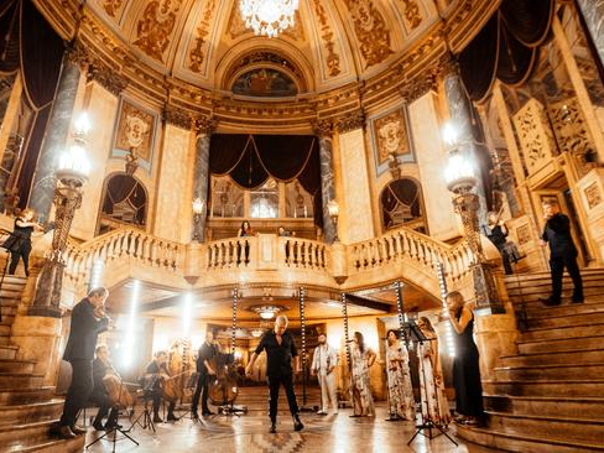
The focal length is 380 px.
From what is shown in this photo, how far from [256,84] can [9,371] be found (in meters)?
13.7

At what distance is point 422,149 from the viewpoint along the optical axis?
1192 centimetres

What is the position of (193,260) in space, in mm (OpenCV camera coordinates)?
(-2829, 884, 9770)

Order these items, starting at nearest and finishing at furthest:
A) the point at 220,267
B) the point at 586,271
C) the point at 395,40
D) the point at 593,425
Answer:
1. the point at 593,425
2. the point at 586,271
3. the point at 220,267
4. the point at 395,40

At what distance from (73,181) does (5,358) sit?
2.06 metres

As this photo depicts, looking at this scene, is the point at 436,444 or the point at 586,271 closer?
the point at 436,444

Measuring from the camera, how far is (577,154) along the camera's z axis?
8418 mm

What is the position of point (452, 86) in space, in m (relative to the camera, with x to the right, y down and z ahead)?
(4.30, -4.05, 11.34)

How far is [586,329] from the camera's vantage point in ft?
14.4

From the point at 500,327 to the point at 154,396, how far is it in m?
4.78

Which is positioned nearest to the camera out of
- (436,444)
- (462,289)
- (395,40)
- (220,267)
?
(436,444)

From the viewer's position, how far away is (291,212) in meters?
14.3

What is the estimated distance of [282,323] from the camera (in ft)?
14.2

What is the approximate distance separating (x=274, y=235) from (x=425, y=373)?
606 cm

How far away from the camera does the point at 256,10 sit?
417 inches

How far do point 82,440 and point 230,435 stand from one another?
1.49 m

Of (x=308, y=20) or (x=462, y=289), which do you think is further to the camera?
(x=308, y=20)

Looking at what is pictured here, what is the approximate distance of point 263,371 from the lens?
1301 centimetres

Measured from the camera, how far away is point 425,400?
411 centimetres

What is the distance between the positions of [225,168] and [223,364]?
7.63 meters

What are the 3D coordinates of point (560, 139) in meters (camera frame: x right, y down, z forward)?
(5.75, -1.95, 8.97)

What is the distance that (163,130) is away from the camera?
41.2ft

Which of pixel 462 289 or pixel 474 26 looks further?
pixel 474 26
